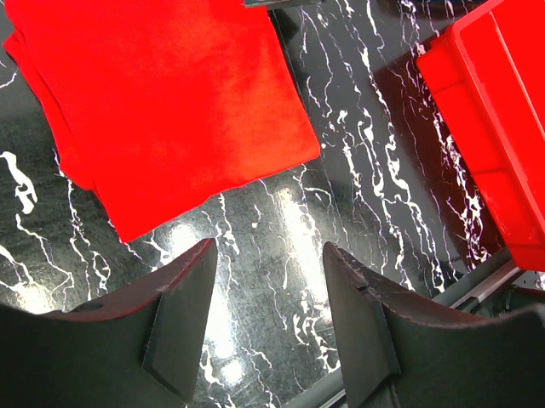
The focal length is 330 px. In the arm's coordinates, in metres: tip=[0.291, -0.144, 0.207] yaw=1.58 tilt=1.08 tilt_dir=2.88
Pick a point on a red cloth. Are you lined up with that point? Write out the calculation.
Red cloth: at (169, 99)
Spot straight below the gripper: (179, 251)
Error right in the image ≈ -0.025 m
Error up in the image ≈ 0.136 m
Image right, in the arm's axes = (cos(yaw), sin(yaw)) = (cos(1.58), sin(1.58)) = (-0.009, 1.000)
Image up, in the arm's axes = (-sin(yaw), cos(yaw)) = (-1.000, -0.009)
Move = error right × image right + error up × image up = -0.025 × (-0.009, 1.000) + 0.136 × (-1.000, -0.009) = (-0.136, -0.026) m
Target = tip + move = (0.291, -0.144) + (-0.136, -0.026) = (0.155, -0.170) m
Distance to move = √((-0.136)² + (-0.026)²) = 0.138 m
Lined up (within 0.02 m)? 0.138 ≥ 0.02, so no
